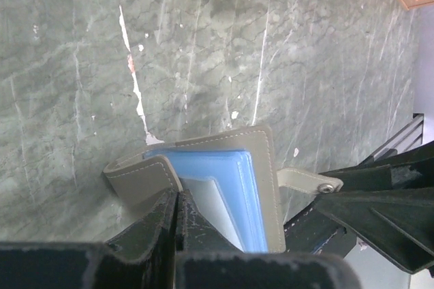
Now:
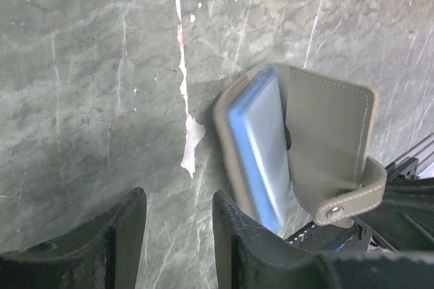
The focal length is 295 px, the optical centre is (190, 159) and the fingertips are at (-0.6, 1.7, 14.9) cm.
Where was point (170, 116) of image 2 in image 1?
[130, 136]
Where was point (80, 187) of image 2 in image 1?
[50, 207]
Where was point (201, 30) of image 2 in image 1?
[150, 56]
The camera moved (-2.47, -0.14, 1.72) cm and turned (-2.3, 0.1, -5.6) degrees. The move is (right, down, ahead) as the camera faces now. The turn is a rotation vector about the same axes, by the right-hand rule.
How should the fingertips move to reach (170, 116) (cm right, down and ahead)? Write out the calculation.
Match in image 1: (130, 136)
Lens distortion: small
Without the rotation = (130, 136) rotated by (2.3, -0.1, 5.6) degrees = (132, 118)
Parallax in x = 132 - 170 = -38 px
Pixels from centre = 132 - 190 = -58 px
Depth = (focal length * move right - pixels from centre * move ahead) / parallax = (295 * (-2.47) - (-58) * 1.72) / (-38) = (-728.65 - (-99.76)) / (-38) = -628.89 / (-38) = 16.5 cm
Right of the camera = (x - centre x) * depth / focal length = (170 - 190) * 16.5 / 295 = -1.1 cm
Down from the camera = (y - centre y) * depth / focal length = (116 - 159) * 16.5 / 295 = -2.4 cm
Offset = (right, down, depth) - fingertips = (-1.1, -2.4, 16.5) - (-0.6, 1.7, 14.9) = (-0.5, -4.1, 1.6) cm
Between the fingers? no
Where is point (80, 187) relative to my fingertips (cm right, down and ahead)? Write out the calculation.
Match in image 1: (50, 207)
Lens distortion: small
Without the rotation = (50, 207) rotated by (2.3, -0.1, 5.6) degrees = (47, 181)
Parallax in x = 47 - 80 = -33 px
Pixels from centre = 47 - 190 = -143 px
Depth = (focal length * move right - pixels from centre * move ahead) / parallax = (295 * (-2.47) - (-143) * 1.72) / (-33) = (-728.65 - (-245.96)) / (-33) = -482.69 / (-33) = 14.6 cm
Right of the camera = (x - centre x) * depth / focal length = (80 - 190) * 14.6 / 295 = -5.4 cm
Down from the camera = (y - centre y) * depth / focal length = (187 - 159) * 14.6 / 295 = 1.4 cm
Offset = (right, down, depth) - fingertips = (-5.4, 1.4, 14.6) - (-0.6, 1.7, 14.9) = (-4.8, -0.3, -0.3) cm
Between the fingers? maybe
